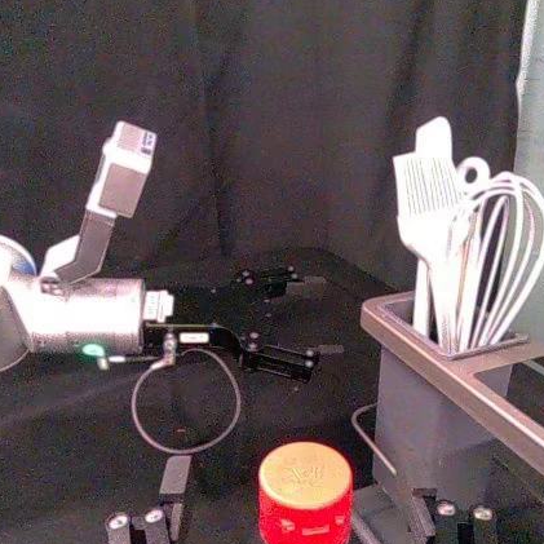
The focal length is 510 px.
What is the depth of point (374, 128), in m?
0.82
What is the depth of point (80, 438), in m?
0.42
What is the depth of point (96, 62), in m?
0.68
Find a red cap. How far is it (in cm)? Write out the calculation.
Position in the image: (305, 478)
Opposite edges: (260, 502), (352, 502)
Apparent size = 352 − 260 = 92 px
True size ≈ 2.7 cm
Distance = focal length × true size / apparent size = 510 × 2.7 / 92 = 15.0 cm
